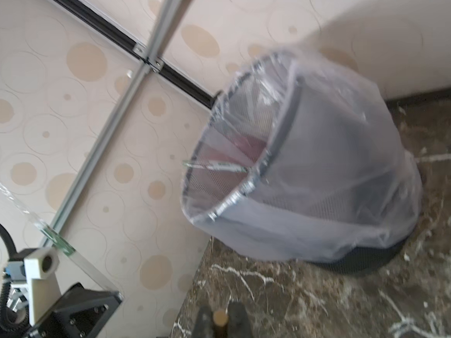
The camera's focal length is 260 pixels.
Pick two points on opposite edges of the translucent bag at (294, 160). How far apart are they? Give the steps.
True size ≈ 32.7 cm
Edge pixels: (208, 122), (418, 215)
Apparent size = √((418 − 208)² + (215 − 122)²) = 230 px
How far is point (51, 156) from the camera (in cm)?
71.3
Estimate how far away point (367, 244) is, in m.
0.315
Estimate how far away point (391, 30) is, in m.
0.401
